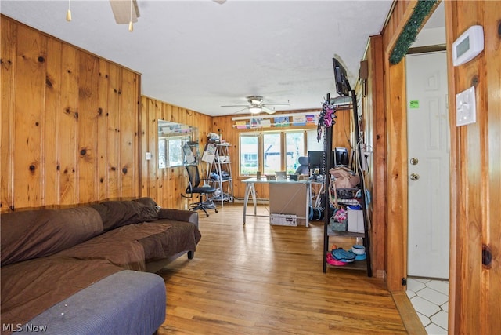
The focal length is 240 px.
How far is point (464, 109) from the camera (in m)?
0.871
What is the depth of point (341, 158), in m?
4.531
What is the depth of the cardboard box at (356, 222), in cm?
252.0
